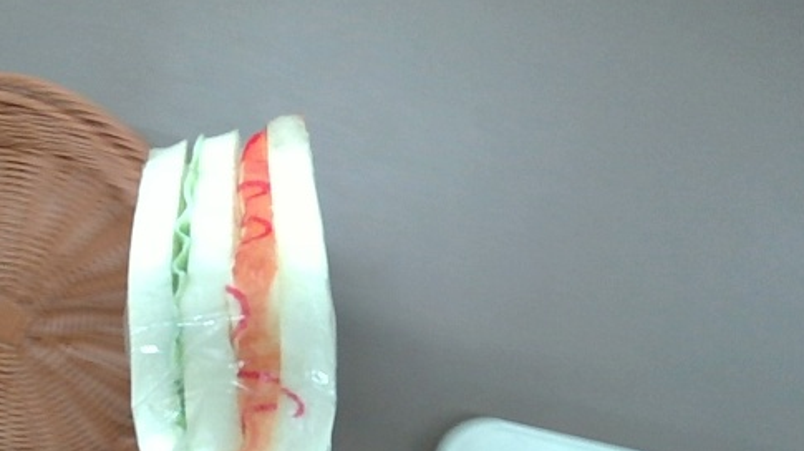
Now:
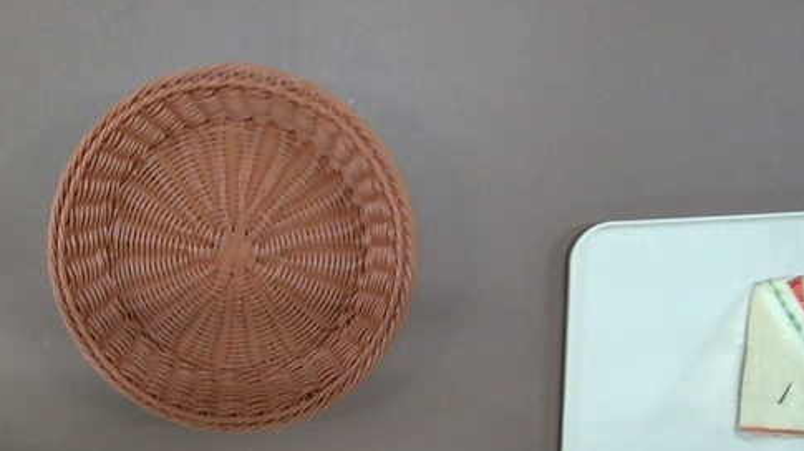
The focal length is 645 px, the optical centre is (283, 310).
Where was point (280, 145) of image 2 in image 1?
[101, 203]
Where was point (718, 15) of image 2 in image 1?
[705, 205]
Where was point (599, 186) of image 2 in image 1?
[502, 374]
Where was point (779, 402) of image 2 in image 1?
out of view
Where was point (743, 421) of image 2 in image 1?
out of view
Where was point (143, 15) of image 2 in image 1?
out of view
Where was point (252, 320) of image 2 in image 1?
[12, 413]
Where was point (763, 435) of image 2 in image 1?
out of view
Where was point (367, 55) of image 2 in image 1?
[246, 123]
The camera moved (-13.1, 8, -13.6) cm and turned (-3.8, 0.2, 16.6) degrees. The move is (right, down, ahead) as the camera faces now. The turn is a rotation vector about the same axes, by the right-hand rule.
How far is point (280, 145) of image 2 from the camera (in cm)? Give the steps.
Match in image 1: (101, 203)
Lens distortion: small
With the camera's turn undone = (101, 203) rotated by (3.8, -0.2, -16.6) degrees = (67, 217)
Disparity in x = 67 − 280 = -213 px
Pixels from centre = 67 − 283 = -216 px
Depth = (focal length × move right − pixels from centre × move ahead) / disparity = (645 × (-13.1) − (-216) × (-13.6)) / (-213) = (-8449.5 − 2937.6) / (-213) = -11387.1 / (-213) = 53.5 cm
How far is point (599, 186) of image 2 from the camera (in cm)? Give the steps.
Match in image 1: (502, 374)
Lens distortion: small
With the camera's turn undone = (502, 374) rotated by (3.8, -0.2, -16.6) degrees = (502, 267)
Disparity in x = 502 − 599 = -97 px
Pixels from centre = 502 − 283 = 219 px
Depth = (focal length × move right − pixels from centre × move ahead) / disparity = (645 × (-13.1) − 219 × (-13.6)) / (-97) = (-8449.5 − (-2978.4)) / (-97) = -5471.1 / (-97) = 56.4 cm
